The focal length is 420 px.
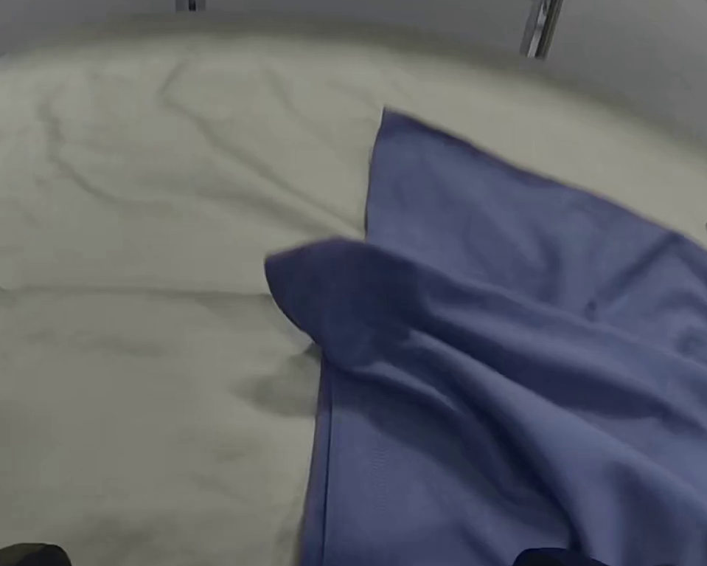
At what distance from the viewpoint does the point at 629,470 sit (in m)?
0.146

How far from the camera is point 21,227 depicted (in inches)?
7.96

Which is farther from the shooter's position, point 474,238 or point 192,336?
point 474,238

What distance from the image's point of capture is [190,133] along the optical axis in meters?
0.283

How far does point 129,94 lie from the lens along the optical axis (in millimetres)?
329

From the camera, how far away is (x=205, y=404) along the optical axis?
15.1 cm

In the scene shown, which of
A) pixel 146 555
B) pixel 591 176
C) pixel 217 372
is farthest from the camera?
pixel 591 176

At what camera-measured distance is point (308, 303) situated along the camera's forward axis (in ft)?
0.570

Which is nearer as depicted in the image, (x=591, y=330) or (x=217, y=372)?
(x=217, y=372)

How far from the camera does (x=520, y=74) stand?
52.9 cm

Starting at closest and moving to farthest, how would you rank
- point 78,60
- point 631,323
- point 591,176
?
point 631,323
point 591,176
point 78,60

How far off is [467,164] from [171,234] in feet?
0.690

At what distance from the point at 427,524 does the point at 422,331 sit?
80 mm

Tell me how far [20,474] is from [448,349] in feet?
0.607

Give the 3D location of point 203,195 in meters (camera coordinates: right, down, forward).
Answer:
(-0.086, -0.053, 0.234)

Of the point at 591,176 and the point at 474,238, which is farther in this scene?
the point at 591,176

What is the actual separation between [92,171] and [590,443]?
325 millimetres

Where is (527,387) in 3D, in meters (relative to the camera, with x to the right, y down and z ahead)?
(0.080, 0.044, 0.177)

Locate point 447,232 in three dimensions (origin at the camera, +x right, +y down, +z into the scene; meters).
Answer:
(0.055, -0.030, 0.241)

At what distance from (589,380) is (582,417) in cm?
1.8

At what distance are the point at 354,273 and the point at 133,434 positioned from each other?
0.364 feet

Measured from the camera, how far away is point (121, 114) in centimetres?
30.0

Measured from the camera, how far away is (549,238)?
0.256 meters
